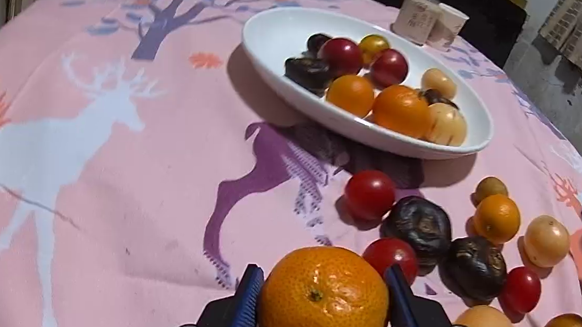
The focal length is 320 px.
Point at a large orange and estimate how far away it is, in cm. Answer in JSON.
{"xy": [323, 309], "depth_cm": 9.4}
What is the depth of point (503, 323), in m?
0.129
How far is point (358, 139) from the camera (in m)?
0.214
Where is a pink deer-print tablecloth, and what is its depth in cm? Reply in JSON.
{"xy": [66, 215], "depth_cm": 12.4}
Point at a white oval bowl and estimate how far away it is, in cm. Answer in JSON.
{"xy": [275, 32], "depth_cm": 29.4}
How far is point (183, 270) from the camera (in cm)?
13.4
